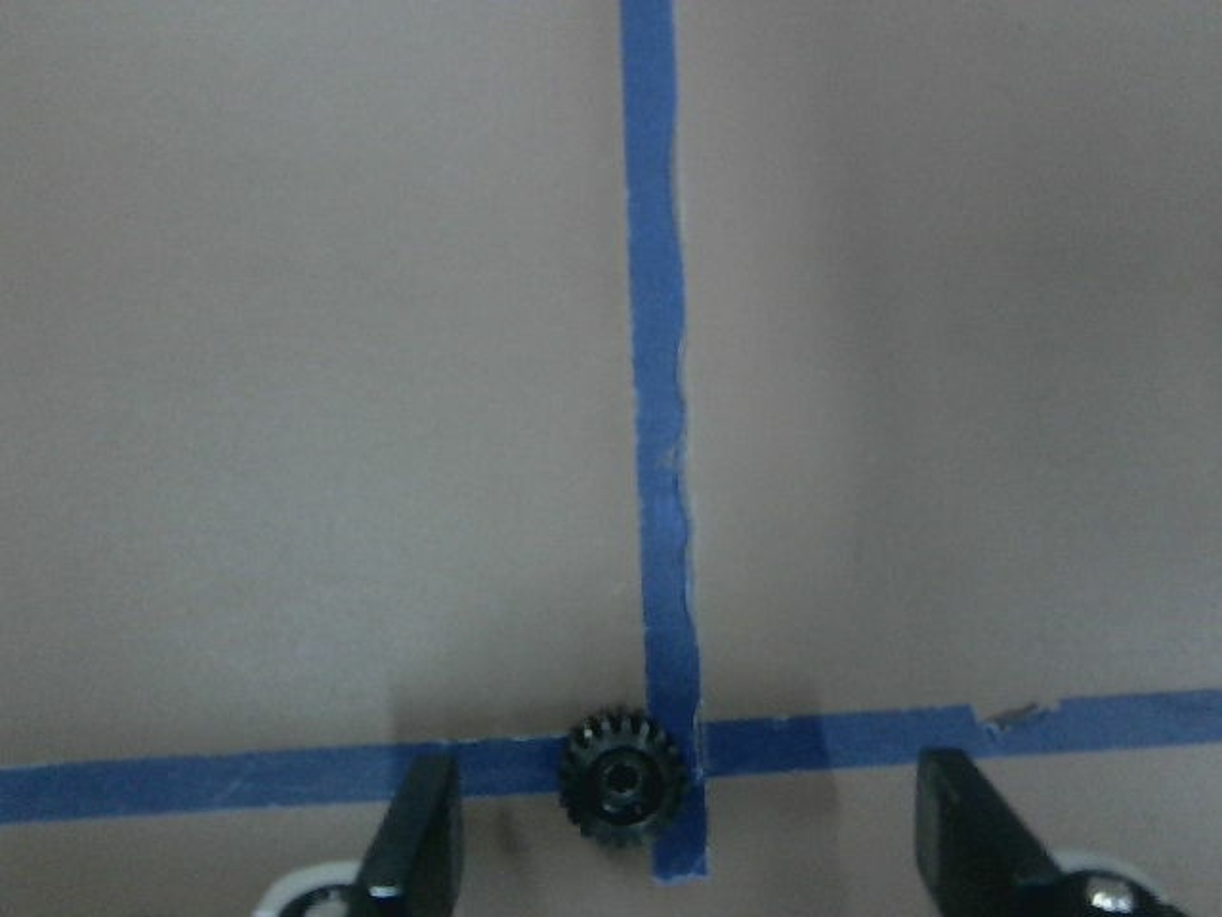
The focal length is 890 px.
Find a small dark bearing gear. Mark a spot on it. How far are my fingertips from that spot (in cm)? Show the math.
Where the fingertips would meet: pixel (684, 779), depth ≈ 16.0 cm
Small dark bearing gear: pixel (621, 765), depth ≈ 15.3 cm
Forward = object depth − fingertip depth = 15.3 − 16.0 = -0.7 cm
Right of the fingertips ≈ -1.2 cm
Down from the fingertips ≈ -0.5 cm
Distance = √(forward² + right² + down²) = √((-0.7)² + (-1.2)² + (-0.5)²) = 1.5 cm
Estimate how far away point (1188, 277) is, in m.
0.167
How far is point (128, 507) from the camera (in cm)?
15.7
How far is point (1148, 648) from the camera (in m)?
0.164
